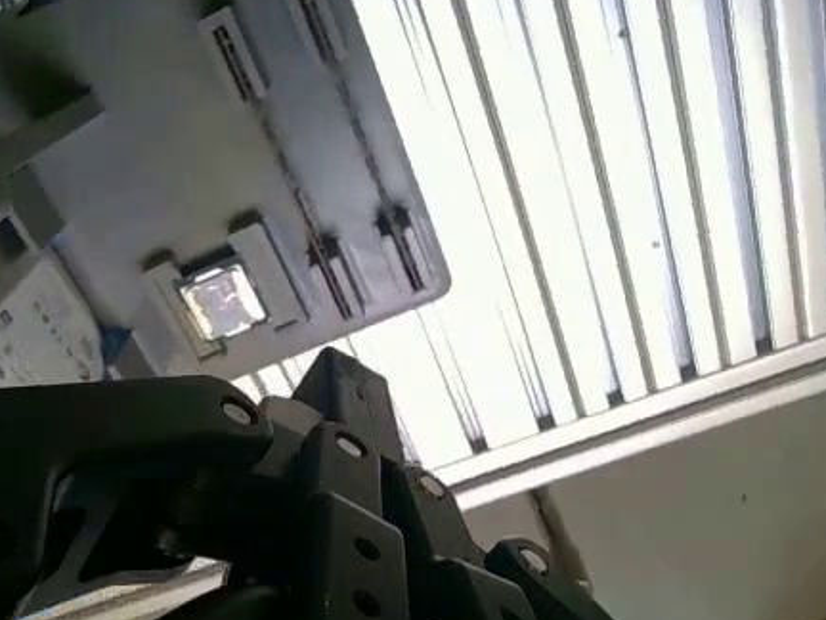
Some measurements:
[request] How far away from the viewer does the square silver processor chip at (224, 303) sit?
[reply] 0.365 m
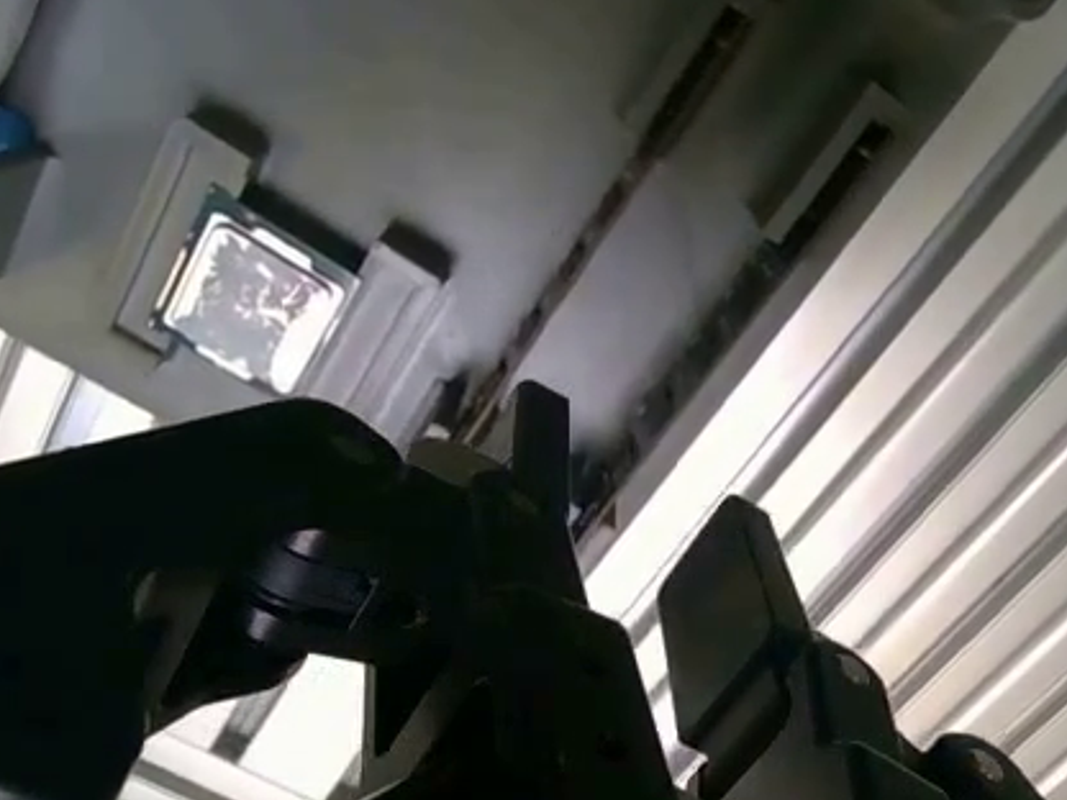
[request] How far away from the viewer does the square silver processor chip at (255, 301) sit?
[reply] 0.226 m
